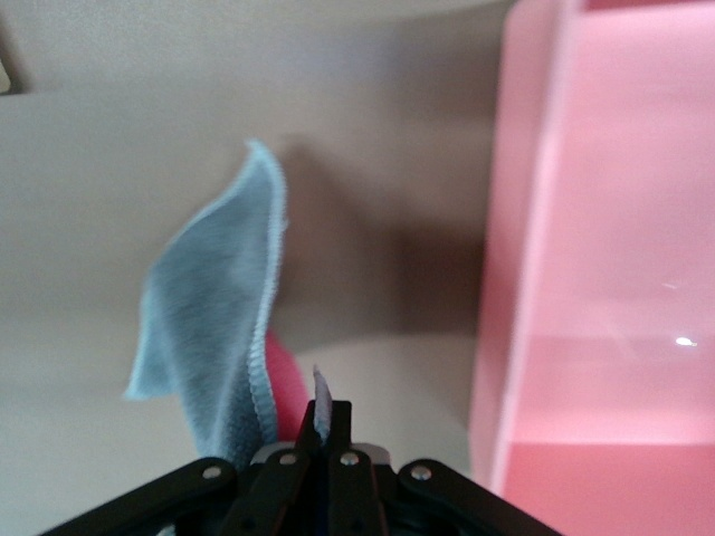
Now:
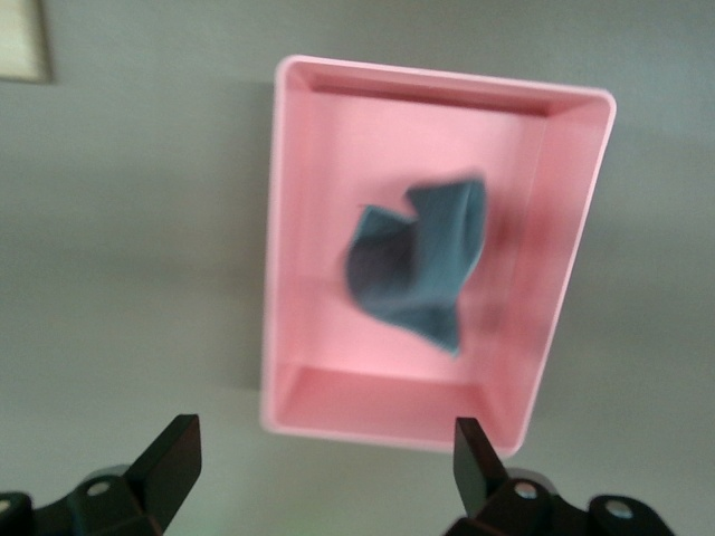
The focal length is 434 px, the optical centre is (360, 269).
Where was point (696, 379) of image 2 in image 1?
out of view
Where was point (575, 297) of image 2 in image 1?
out of view
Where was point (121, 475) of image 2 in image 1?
on the gripper
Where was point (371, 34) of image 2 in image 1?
out of view
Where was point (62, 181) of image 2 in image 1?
[90, 247]
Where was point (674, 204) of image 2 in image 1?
out of view
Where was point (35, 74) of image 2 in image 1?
out of view
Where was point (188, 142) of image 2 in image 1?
[280, 154]
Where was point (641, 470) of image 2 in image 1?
out of view
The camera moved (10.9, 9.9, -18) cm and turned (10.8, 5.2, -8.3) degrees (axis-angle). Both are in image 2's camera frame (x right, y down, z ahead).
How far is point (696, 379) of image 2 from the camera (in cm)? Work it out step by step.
In image 1: out of view, so can't triangulate
Estimated depth ≈ 48.7 cm
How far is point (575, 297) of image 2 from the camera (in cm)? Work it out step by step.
In image 1: out of view, so can't triangulate
Estimated depth ≈ 46.0 cm
